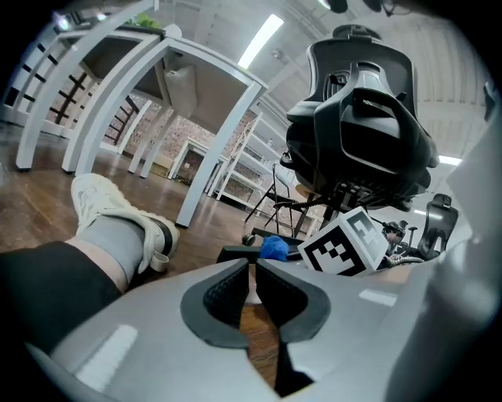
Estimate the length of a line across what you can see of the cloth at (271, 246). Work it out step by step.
True size ≈ 5.8 cm
Edge pixels: (262, 245), (288, 250)
Apparent size = √((288 - 262)² + (250 - 245)²) = 26 px
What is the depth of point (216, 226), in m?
0.669
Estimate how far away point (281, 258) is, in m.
0.222
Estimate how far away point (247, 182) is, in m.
2.538
